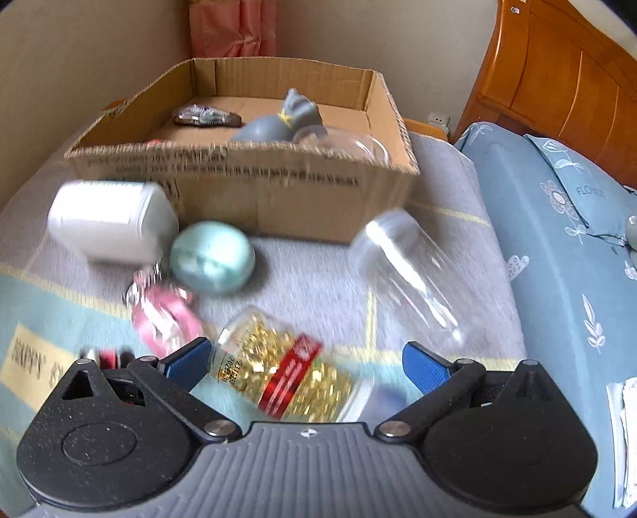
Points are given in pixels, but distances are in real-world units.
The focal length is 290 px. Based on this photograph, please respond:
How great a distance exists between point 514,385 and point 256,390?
10.3 centimetres

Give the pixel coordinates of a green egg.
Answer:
(213, 257)

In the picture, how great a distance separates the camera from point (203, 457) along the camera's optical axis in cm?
4.4

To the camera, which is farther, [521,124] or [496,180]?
[521,124]

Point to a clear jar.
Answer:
[410, 275]

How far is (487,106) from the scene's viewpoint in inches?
28.15

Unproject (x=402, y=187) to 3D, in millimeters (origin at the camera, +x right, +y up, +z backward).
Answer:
(58, 53, -171)

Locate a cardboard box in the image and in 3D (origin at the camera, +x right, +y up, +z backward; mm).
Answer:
[255,191], at (-33, 52, -183)

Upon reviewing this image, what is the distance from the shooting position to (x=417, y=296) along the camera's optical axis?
0.640ft

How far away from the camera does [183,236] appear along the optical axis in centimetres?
19.1

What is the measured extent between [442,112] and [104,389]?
4.075 feet

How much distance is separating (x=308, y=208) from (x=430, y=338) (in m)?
0.12

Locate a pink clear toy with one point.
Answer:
[163, 315]

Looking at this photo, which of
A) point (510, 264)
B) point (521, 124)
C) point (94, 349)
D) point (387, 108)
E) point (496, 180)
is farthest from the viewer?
point (521, 124)

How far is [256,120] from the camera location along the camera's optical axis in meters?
0.22

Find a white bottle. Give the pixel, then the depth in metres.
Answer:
(108, 227), 0.148 metres

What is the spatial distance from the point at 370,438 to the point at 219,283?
150 mm

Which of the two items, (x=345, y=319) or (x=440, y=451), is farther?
(x=345, y=319)

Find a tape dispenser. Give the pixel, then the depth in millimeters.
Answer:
(207,116), 282 millimeters

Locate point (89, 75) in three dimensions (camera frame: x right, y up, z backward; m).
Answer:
(-0.400, 0.363, -0.337)

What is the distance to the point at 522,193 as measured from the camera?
53.5cm

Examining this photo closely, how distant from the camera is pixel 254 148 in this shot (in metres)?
0.16

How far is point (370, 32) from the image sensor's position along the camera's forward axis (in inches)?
29.35
